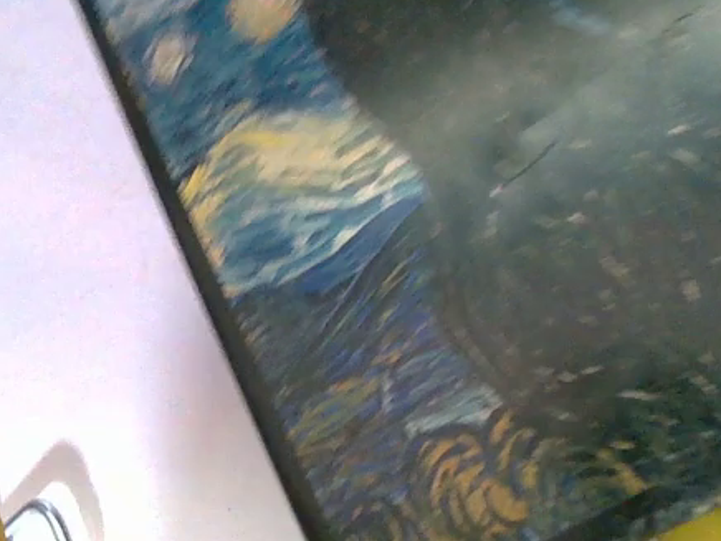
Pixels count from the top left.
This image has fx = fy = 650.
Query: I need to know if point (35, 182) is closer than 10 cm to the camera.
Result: No
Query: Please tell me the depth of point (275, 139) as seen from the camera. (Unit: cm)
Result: About 10.8 cm
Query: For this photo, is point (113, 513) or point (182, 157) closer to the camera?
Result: Point (182, 157)
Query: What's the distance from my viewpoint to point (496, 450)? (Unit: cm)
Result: About 8.4 cm
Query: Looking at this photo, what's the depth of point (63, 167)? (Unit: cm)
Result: About 25.0 cm
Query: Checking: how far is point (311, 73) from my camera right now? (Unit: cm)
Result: About 10.8 cm
